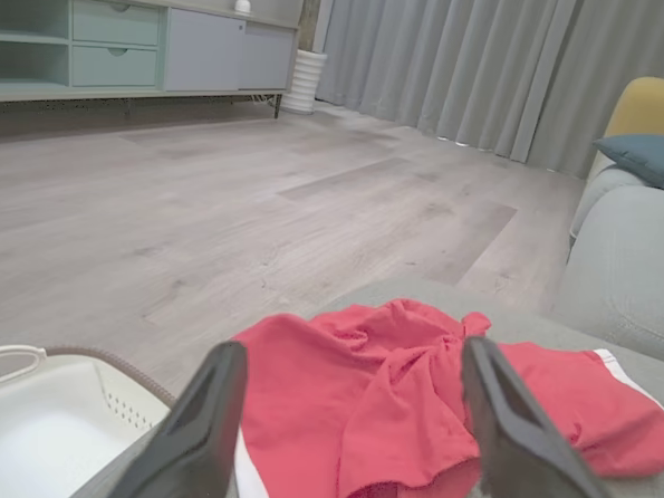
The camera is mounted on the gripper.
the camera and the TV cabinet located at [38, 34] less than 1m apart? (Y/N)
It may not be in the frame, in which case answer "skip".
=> N
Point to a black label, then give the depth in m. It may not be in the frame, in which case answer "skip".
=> skip
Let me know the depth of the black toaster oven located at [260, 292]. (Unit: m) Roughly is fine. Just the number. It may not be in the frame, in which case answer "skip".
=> skip
